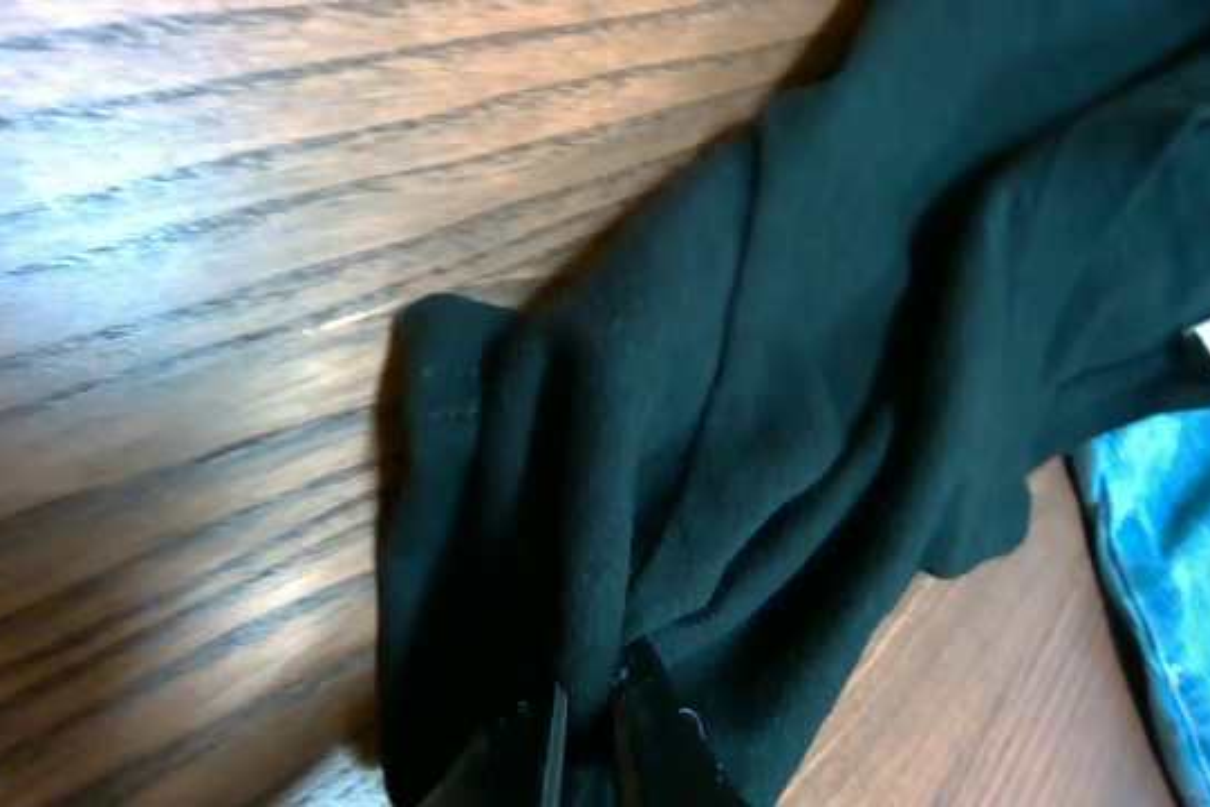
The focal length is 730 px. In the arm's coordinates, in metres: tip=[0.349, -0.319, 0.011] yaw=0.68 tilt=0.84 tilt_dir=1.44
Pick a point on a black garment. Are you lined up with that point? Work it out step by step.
Black garment: pixel (890, 305)
Where the gripper would land if it went straight down: (517, 639)
Gap right in the picture ≈ 0.094 m
Gap up in the picture ≈ 0.062 m
Picture right, in the arm's axes = (cos(yaw), sin(yaw)) = (cos(0.68), sin(0.68)) = (0.778, 0.629)
Picture up, in the arm's axes = (-sin(yaw), cos(yaw)) = (-0.629, 0.778)
Move = gap right · picture right + gap up · picture up = 0.094 · (0.778, 0.629) + 0.062 · (-0.629, 0.778) = (0.034, 0.107) m
New position = tip + move = (0.349, -0.319) + (0.034, 0.107) = (0.383, -0.212) m
Length of the move = √(0.034² + 0.107²) = 0.112 m
Lined up (within 0.02 m)? 0.112 ≥ 0.02, so no
